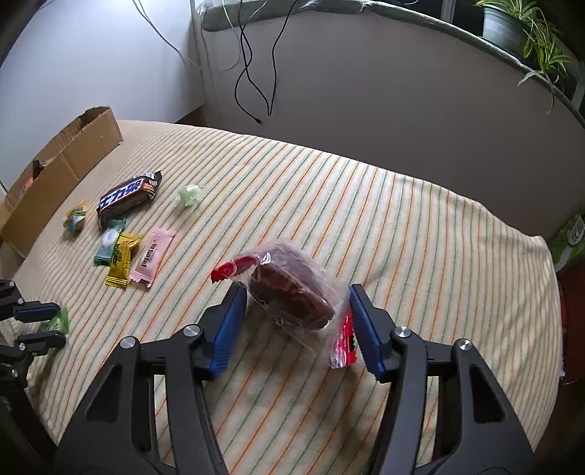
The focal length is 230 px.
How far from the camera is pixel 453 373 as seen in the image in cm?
5.1

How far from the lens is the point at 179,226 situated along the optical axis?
16.0cm

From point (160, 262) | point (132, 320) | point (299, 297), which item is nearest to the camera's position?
point (299, 297)

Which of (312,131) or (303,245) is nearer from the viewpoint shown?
(303,245)

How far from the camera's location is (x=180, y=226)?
160 mm

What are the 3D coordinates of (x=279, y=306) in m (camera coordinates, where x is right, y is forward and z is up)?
(-0.007, 0.100, -0.035)

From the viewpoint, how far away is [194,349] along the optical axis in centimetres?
6.6

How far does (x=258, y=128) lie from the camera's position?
0.59 m

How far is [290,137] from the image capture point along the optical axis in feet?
1.85

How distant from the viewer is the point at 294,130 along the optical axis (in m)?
0.54

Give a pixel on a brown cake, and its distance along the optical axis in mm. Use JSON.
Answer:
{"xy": [289, 292], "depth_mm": 95}

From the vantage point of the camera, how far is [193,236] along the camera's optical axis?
0.15m

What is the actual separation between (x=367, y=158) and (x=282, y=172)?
1.257ft

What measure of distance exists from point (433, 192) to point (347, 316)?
0.481ft

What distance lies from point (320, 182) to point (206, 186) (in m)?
0.10

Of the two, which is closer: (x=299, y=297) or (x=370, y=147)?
(x=299, y=297)

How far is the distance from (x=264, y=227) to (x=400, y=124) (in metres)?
0.41

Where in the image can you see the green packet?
(60,320)

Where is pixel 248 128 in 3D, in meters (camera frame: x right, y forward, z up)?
(-0.133, 0.606, 0.297)
